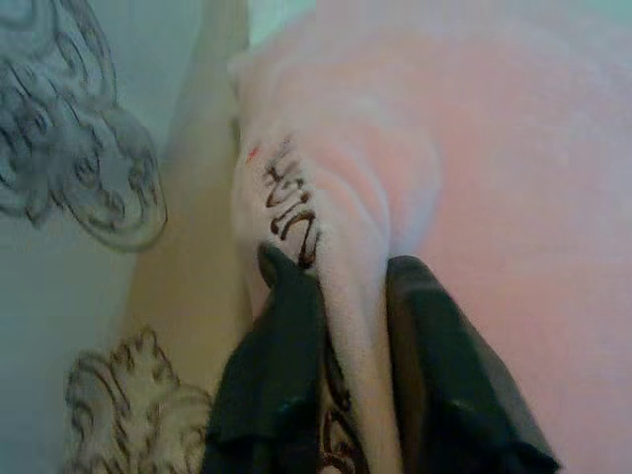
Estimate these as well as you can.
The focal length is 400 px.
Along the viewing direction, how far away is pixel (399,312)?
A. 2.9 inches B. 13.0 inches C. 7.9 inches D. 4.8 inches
A
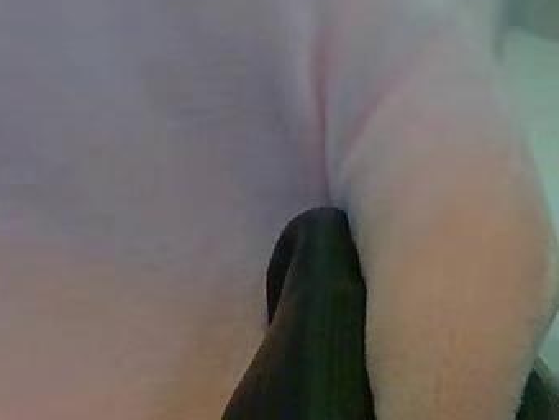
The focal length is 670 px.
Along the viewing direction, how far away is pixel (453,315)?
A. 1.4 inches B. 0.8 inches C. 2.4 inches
C
